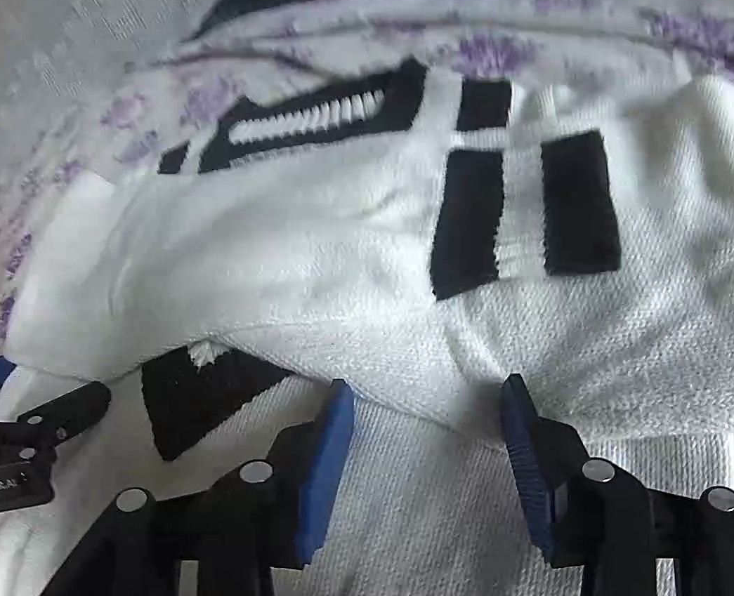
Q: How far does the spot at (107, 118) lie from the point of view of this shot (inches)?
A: 15.6 inches
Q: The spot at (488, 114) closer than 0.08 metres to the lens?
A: no
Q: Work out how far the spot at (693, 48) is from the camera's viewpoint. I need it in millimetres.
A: 155 millimetres
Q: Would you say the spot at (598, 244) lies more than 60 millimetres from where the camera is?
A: yes
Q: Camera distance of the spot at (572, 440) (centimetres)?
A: 8.2 centimetres
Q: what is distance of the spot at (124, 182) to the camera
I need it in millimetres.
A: 278 millimetres
